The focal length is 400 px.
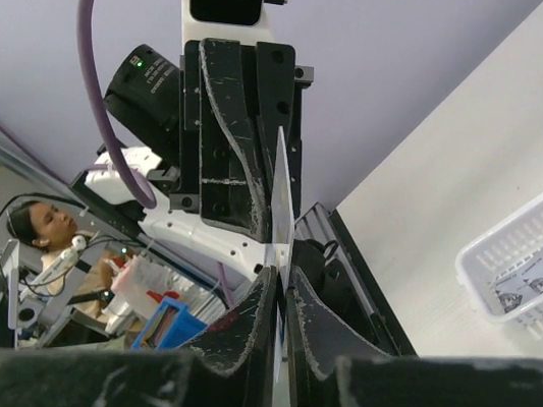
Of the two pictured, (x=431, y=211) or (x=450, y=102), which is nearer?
(x=431, y=211)

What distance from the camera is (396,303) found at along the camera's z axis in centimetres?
51.5

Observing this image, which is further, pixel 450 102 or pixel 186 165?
pixel 450 102

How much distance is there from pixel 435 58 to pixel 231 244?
0.55 metres

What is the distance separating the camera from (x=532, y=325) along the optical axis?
1.185 feet

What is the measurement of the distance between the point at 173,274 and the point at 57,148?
1.399ft

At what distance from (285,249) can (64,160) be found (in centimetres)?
72.4

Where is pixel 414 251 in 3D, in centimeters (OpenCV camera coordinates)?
(20.1, 6.8, 54.8)

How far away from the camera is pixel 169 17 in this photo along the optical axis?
0.64 m

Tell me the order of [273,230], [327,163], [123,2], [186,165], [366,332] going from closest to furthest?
[273,230] < [186,165] < [366,332] < [123,2] < [327,163]

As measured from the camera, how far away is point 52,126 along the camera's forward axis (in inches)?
28.22

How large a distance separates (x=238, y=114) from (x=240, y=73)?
0.03 m

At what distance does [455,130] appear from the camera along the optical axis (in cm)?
64.0

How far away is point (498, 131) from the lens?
55.9 cm

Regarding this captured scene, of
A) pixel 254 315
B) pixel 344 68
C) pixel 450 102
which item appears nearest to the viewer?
pixel 254 315

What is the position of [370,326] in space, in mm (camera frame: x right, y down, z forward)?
(131, 162, 514)

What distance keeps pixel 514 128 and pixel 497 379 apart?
61.1cm

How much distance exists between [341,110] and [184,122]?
605mm

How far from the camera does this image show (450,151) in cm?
61.8

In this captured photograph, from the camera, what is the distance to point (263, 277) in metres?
0.13

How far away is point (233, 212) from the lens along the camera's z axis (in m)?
0.21

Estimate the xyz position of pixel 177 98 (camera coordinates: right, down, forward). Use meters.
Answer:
(-0.067, -0.076, 0.295)

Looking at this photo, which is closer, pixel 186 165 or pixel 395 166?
pixel 186 165
